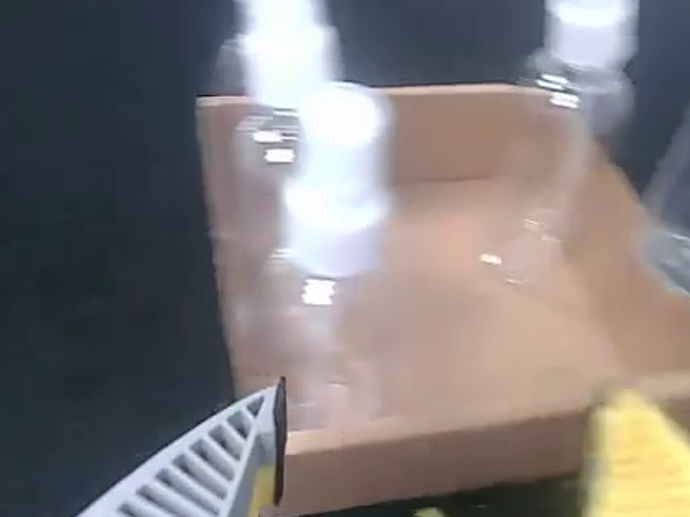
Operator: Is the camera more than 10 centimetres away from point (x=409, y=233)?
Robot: yes
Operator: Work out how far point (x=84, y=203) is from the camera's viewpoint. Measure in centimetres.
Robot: Approximately 33.9 centimetres.
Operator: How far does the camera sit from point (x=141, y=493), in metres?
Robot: Estimated at 0.096 metres.
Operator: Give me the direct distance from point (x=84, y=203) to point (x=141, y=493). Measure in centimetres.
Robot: I'd say 26.5 centimetres.
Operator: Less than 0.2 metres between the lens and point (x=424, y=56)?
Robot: no
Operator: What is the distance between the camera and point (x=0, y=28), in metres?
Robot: Roughly 0.419 metres.
